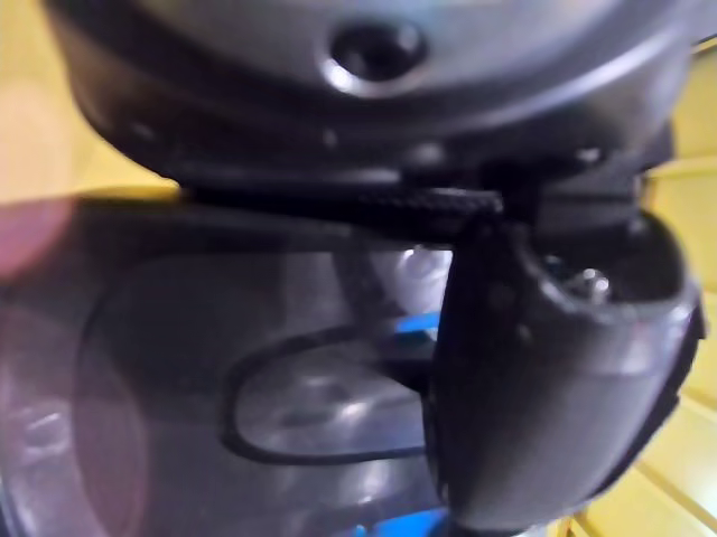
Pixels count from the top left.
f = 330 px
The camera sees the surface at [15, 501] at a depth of 7 centimeters.
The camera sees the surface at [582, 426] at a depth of 4 centimeters.
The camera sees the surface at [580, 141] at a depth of 4 centimeters.
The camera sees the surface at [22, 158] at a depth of 11 centimeters.
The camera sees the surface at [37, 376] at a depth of 6 centimeters.
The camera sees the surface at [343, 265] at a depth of 7 centimeters.
